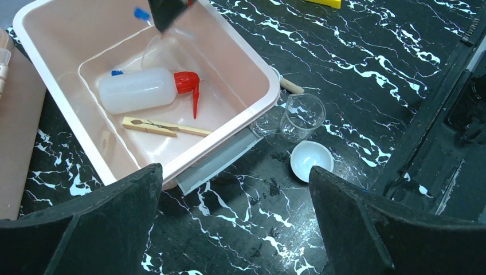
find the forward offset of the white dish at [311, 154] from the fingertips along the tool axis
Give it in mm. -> 145mm
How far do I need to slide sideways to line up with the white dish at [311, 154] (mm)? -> right: 115mm
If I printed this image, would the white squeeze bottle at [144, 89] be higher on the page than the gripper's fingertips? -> yes
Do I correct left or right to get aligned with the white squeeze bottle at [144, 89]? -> left
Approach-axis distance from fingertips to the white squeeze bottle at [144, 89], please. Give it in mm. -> 219mm
